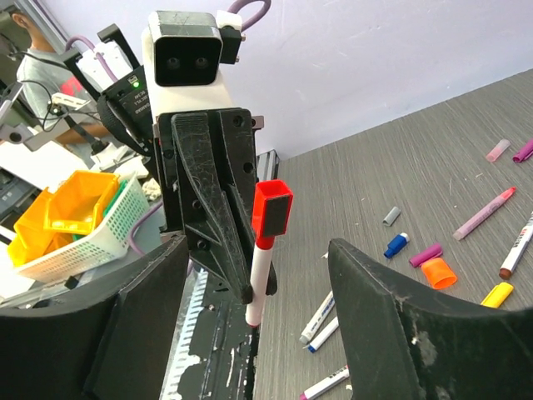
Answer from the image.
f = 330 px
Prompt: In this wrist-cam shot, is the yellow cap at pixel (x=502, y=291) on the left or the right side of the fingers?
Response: Right

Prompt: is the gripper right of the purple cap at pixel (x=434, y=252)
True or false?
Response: False

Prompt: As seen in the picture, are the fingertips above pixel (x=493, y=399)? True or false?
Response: True

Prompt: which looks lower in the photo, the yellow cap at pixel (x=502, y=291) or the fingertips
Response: The yellow cap at pixel (x=502, y=291)

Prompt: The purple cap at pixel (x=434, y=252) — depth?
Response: 39.9 centimetres

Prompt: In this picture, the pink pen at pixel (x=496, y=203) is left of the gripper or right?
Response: Right

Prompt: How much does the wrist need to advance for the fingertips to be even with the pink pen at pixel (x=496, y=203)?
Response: 18.0 centimetres

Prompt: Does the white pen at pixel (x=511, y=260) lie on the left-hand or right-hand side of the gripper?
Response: Right

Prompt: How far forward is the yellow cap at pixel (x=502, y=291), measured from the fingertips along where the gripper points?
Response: 6.1 centimetres

